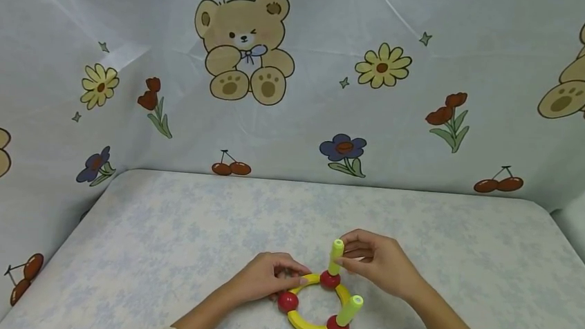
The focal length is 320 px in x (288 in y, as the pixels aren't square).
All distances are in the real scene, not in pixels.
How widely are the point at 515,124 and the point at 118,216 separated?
2.735ft

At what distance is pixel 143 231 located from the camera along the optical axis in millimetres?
650

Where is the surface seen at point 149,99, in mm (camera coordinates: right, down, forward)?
(-313, -158, 705)

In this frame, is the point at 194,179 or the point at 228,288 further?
the point at 194,179

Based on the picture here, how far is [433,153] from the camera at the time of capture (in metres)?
0.712

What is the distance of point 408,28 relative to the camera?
516 millimetres

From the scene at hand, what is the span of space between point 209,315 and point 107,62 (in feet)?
1.595

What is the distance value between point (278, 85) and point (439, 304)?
48.0cm

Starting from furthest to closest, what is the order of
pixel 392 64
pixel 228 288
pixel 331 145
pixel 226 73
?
1. pixel 331 145
2. pixel 226 73
3. pixel 392 64
4. pixel 228 288

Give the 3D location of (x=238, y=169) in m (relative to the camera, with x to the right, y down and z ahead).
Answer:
(-0.131, 0.013, 0.780)

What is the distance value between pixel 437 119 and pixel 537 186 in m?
0.324

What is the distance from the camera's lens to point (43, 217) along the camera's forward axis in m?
0.558

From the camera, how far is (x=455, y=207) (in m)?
0.730

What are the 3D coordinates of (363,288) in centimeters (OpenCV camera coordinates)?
(12.5, 24.5, 56.9)

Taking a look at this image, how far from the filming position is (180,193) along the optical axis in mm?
742

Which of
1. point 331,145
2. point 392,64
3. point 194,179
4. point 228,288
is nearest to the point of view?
point 228,288

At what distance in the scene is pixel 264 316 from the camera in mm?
514

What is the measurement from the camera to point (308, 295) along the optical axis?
543mm

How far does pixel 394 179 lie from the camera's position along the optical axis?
776mm

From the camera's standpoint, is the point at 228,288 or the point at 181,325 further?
the point at 228,288

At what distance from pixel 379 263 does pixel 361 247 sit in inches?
1.99

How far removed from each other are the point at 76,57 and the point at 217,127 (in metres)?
0.296

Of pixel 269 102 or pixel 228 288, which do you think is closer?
pixel 228 288
